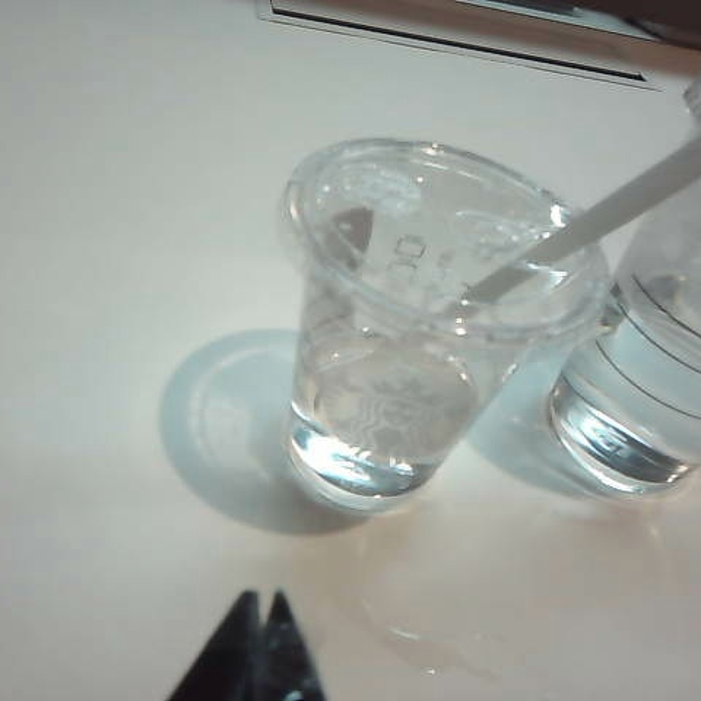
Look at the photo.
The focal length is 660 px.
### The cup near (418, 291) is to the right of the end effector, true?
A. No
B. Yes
B

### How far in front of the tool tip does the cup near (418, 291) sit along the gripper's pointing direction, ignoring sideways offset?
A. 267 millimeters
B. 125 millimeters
B

